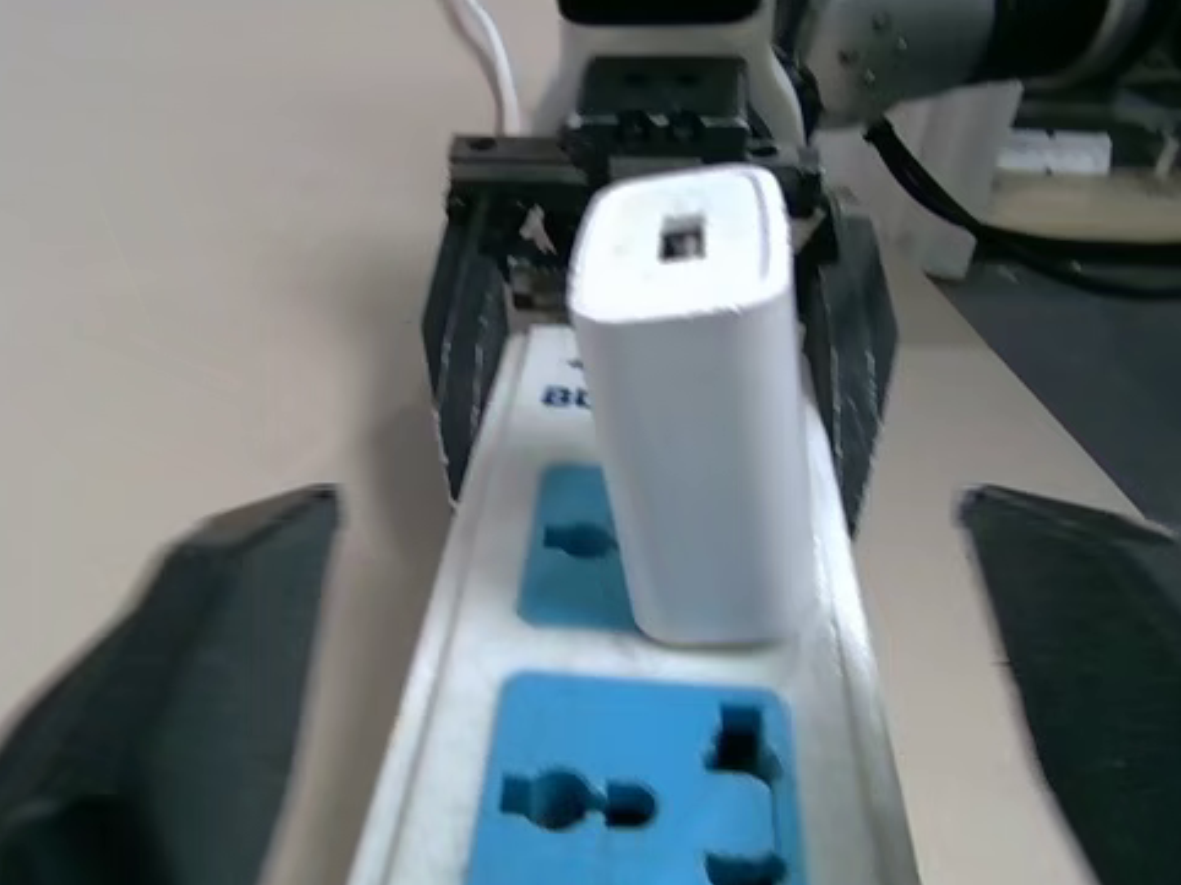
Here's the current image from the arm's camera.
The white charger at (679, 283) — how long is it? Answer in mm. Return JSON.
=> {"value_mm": 59}
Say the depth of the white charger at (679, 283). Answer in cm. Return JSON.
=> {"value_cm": 10.3}
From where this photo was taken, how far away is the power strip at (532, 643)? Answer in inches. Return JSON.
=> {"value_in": 4.5}
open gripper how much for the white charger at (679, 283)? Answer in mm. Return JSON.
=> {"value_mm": 23}
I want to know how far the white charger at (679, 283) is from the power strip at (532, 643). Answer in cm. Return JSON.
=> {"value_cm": 4.5}
